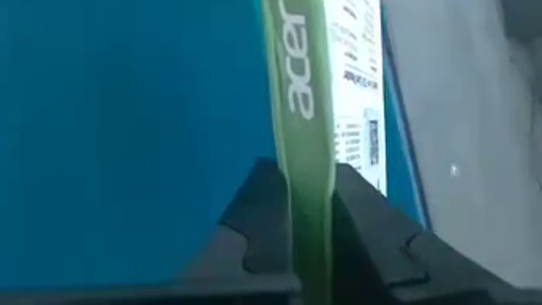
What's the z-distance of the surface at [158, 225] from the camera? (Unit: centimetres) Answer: roughly 22.1 cm
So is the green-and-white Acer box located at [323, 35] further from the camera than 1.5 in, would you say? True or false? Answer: true
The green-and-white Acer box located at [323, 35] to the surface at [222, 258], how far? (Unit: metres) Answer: roughly 0.047 m
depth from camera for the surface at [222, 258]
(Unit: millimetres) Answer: roughly 66 mm
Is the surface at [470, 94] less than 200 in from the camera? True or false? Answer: true
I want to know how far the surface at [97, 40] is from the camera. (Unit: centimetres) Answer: roughly 21.1 cm
